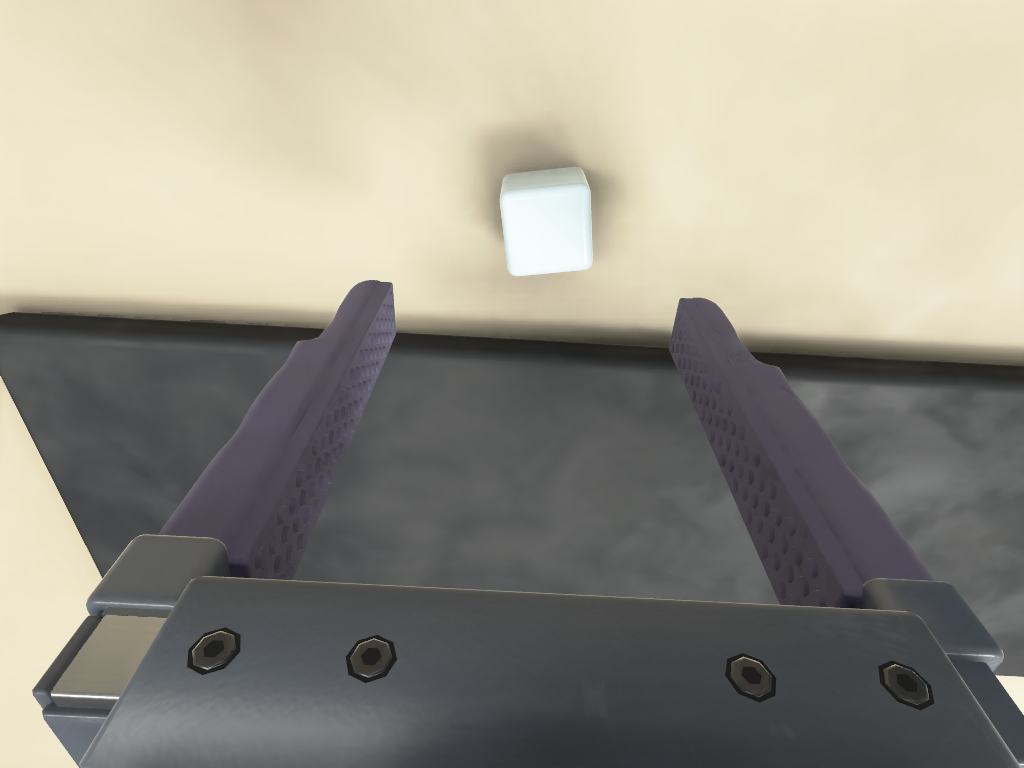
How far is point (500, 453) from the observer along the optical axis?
24.0cm

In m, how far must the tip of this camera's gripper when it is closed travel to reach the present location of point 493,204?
0.058

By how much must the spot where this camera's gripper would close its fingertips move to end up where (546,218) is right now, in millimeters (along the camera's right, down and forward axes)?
(4, -31, 10)

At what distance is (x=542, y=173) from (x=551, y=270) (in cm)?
3.3

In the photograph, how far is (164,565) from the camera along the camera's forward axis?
72 mm

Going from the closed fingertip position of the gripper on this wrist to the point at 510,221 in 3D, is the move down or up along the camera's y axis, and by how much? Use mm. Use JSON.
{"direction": "up", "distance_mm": 31}

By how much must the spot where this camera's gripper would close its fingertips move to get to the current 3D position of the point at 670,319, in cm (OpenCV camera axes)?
(5.6, -0.6, 5.8)

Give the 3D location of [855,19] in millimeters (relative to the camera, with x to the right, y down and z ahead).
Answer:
(103, -109, 171)

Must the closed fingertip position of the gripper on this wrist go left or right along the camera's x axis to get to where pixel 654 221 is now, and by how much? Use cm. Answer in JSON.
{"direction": "right", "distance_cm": 4.4}

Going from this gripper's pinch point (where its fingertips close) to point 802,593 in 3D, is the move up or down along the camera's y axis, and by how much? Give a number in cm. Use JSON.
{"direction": "down", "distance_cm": 5.2}

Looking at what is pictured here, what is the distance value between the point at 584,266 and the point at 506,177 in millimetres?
40

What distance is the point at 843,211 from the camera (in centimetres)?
20.1

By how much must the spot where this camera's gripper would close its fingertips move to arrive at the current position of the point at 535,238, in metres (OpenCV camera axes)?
(0.001, -0.026, 0.014)

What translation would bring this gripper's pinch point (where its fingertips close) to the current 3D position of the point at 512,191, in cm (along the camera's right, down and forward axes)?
(-0.6, -3.9, 0.8)

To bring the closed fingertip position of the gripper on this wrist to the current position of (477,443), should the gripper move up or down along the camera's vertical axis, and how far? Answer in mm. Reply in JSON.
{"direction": "down", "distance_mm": 45}

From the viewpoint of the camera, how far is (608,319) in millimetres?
226

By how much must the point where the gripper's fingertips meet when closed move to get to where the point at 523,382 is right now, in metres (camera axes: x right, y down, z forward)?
(-0.002, 0.019, 0.054)

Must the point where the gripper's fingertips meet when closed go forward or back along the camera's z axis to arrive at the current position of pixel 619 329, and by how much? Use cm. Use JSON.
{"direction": "forward", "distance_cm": 6.1}

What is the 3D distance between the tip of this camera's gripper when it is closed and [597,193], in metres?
0.062

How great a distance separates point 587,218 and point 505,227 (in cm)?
2.6
